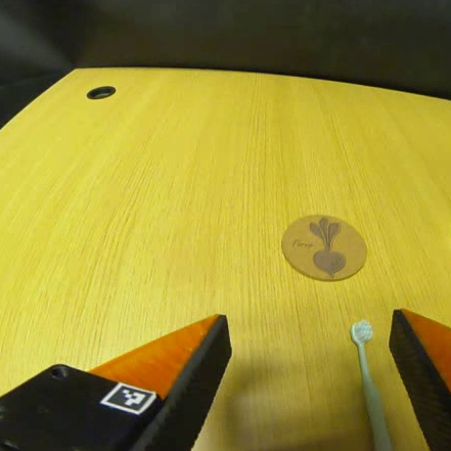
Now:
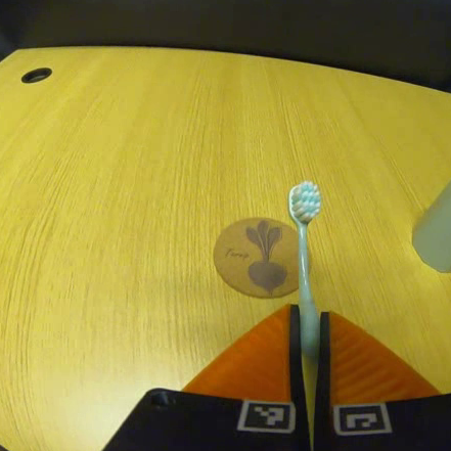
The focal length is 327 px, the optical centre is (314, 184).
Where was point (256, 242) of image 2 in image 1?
[318, 235]
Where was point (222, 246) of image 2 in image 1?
[289, 238]
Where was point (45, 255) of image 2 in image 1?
[126, 244]
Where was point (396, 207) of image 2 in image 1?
[438, 208]
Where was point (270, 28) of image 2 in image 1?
[316, 50]
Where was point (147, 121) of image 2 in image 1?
[213, 134]
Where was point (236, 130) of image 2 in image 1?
[294, 142]
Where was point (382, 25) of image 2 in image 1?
[418, 44]
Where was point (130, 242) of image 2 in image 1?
[207, 234]
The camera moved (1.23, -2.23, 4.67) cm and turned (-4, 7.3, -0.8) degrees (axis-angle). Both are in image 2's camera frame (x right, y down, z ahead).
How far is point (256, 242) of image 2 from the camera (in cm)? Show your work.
Same point in image 1: (318, 235)
Lens distortion: too large to triangulate
Depth ≈ 27.2 cm
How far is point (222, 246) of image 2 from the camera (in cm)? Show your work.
Same point in image 1: (289, 238)
Lens distortion: too large to triangulate
Depth ≈ 25.8 cm
